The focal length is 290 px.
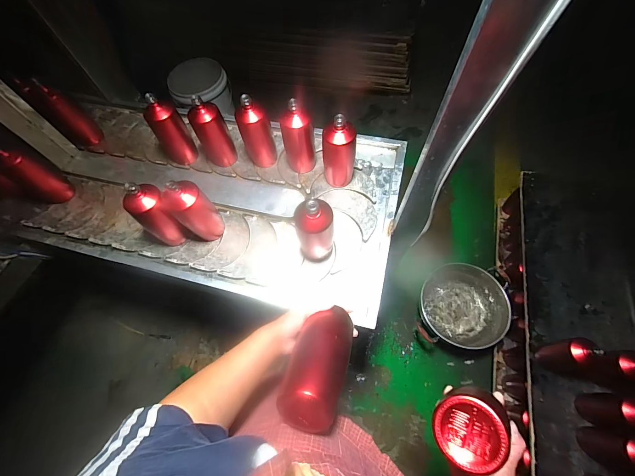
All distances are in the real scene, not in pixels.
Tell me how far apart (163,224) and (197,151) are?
0.299 metres

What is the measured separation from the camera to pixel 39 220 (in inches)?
32.84

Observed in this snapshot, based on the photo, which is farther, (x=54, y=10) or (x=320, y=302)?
(x=54, y=10)

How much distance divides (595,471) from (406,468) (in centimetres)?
56.0

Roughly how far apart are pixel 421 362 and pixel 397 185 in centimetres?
84.5

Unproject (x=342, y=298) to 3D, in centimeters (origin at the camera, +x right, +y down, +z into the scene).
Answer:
(5.8, 14.3, 68.8)

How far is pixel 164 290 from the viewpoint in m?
1.391

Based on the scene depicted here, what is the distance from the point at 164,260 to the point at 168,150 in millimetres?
332

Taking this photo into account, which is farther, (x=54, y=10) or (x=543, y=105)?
(x=543, y=105)

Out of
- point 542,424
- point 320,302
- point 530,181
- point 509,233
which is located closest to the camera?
point 320,302

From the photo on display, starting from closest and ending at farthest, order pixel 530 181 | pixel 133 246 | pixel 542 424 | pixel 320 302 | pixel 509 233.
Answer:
pixel 320 302
pixel 133 246
pixel 542 424
pixel 530 181
pixel 509 233

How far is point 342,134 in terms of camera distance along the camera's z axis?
26.62 inches

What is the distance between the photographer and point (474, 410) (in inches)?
12.46

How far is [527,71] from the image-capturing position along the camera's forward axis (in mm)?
1443

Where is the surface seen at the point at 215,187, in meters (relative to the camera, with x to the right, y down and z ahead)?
(-0.291, -0.145, 0.835)

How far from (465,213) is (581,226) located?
61.9 cm

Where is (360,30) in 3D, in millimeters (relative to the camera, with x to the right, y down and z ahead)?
(239, -1165, 1642)

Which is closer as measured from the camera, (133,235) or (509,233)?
(133,235)

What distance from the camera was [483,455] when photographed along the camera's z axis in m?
0.300

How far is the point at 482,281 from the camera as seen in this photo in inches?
49.75

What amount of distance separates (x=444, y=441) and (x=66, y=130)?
1191 mm

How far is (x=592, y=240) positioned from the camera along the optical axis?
109.6 centimetres

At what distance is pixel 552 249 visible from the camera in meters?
1.091
